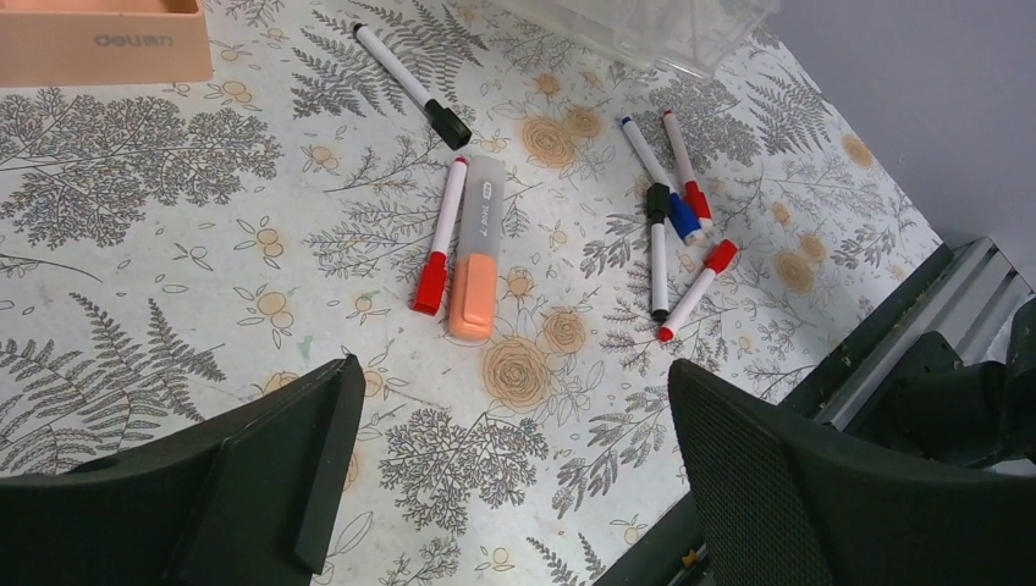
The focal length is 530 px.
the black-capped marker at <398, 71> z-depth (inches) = 13.1
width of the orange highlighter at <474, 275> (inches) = 0.9
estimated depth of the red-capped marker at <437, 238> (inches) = 11.5
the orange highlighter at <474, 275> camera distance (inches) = 11.1
